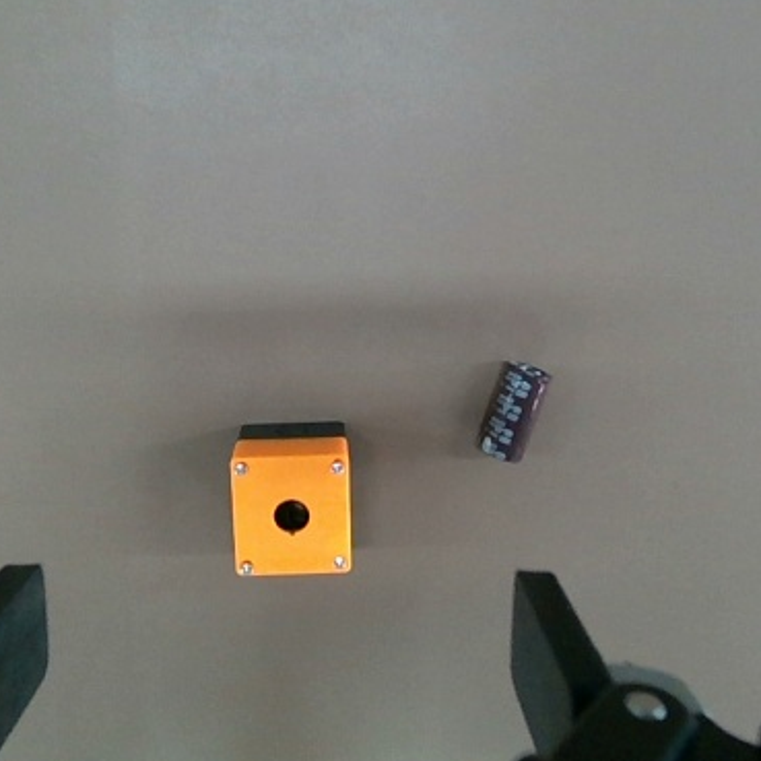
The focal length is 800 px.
gripper pushed 80cm where it points... still short of the orange cube at column 289, row 504?
Nope.
